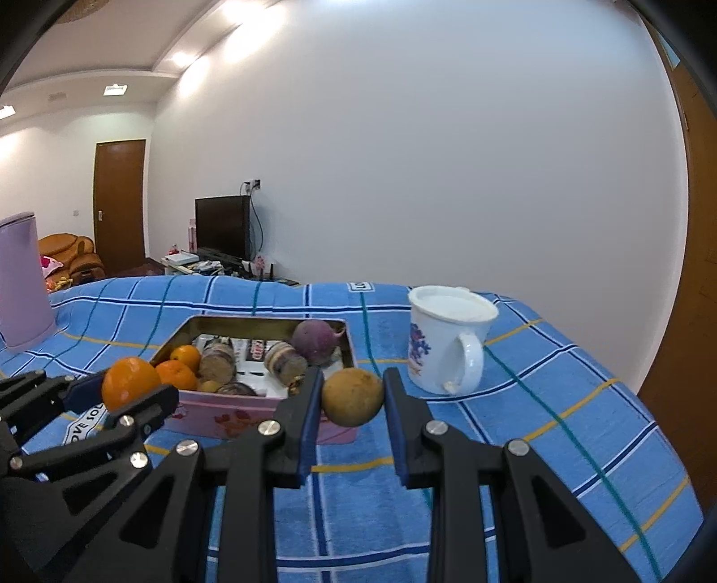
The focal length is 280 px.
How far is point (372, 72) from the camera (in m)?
1.047
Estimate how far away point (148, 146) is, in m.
2.958
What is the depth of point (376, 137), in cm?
117.0
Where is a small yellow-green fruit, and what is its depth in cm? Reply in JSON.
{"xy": [352, 395], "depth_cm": 10.3}
